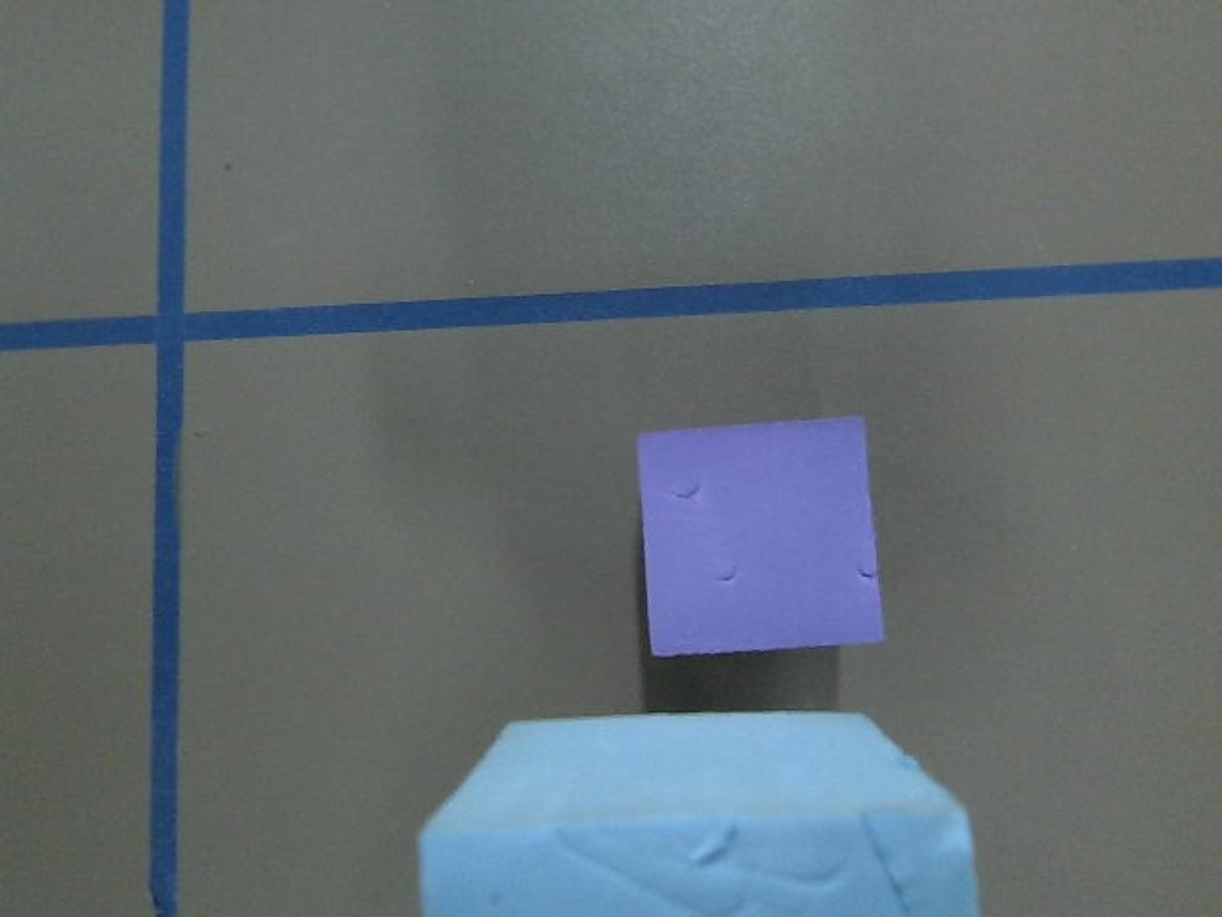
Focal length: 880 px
<question>A rope from the camera is just long enough to reach the blue block seen at (569, 797). Would it reach the purple block seen at (760, 562) too?</question>
<answer>no</answer>
<question>Always grabbing the leftmost remaining item in view, which of the blue block seen at (569, 797) or the purple block seen at (760, 562) gets picked second?</question>
<answer>the purple block</answer>
<question>If a scanner read this picture from top to bottom, which of the blue block seen at (569, 797) or the purple block seen at (760, 562) would get scanned last?</question>
<answer>the blue block</answer>
<question>Suppose the blue block seen at (569, 797) is dragged straight away from the purple block seen at (760, 562). Which way does it move in the camera's view, right or left?</question>
<answer>left</answer>
<question>First claim: the blue block seen at (569, 797) is nearer the camera than the purple block seen at (760, 562). Second claim: the purple block seen at (760, 562) is nearer the camera than the blue block seen at (569, 797). Which is false, the first claim or the second claim?</question>
<answer>the second claim</answer>
